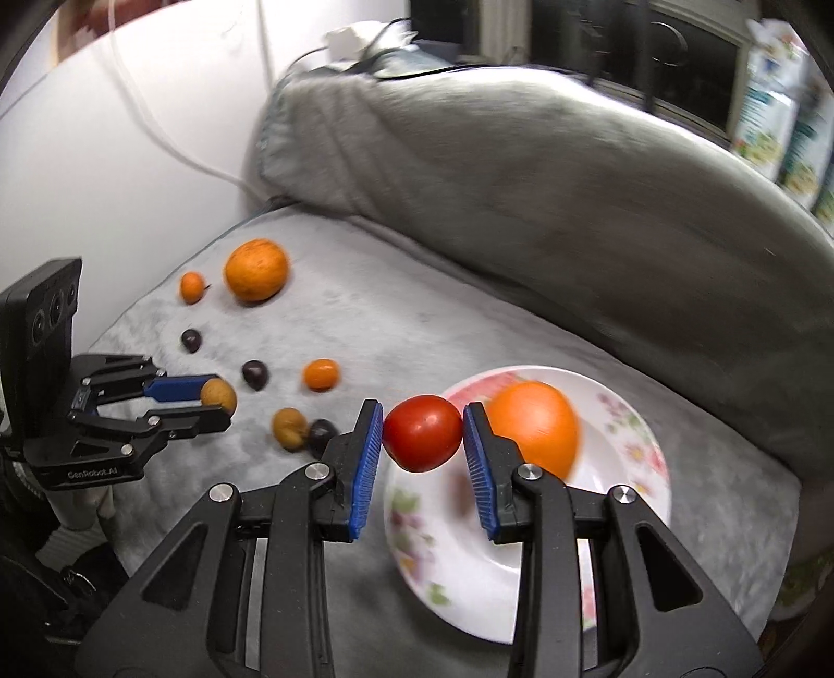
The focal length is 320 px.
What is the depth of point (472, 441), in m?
0.099
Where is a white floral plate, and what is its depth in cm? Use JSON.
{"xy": [641, 459], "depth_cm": 16.3}
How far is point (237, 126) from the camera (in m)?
0.347
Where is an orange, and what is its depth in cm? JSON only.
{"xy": [537, 425], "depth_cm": 14.9}
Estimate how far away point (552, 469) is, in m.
0.139
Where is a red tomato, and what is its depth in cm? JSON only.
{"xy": [424, 439], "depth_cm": 11.6}
